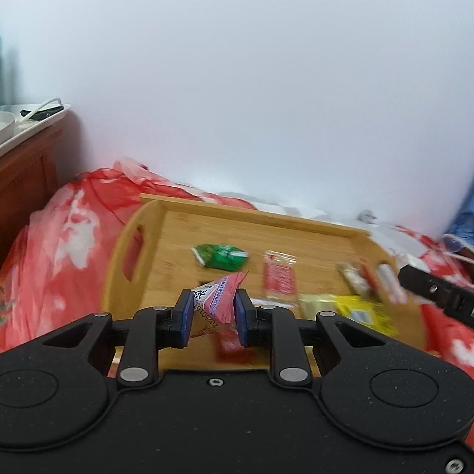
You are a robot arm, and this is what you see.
- Give the depth of the green packet relative to the camera.
(A) 0.167 m (B) 0.958 m (C) 0.299 m (D) 0.535 m
- C
- Give the depth of the bamboo tray relative to the camera.
(A) 0.261 m (B) 0.523 m (C) 0.369 m
- C
- How long is the green packet in actual size?
(A) 0.064 m (B) 0.109 m
- A
